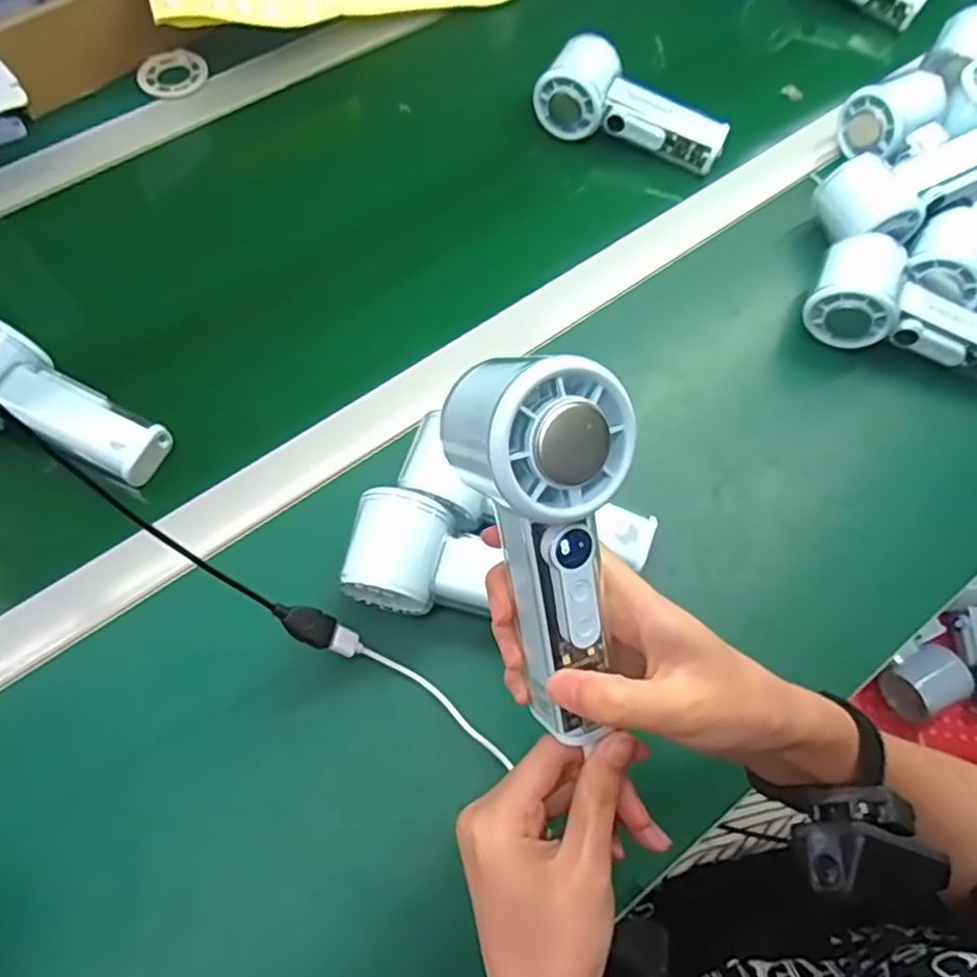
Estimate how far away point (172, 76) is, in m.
0.593
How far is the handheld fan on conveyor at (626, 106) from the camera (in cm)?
56.7
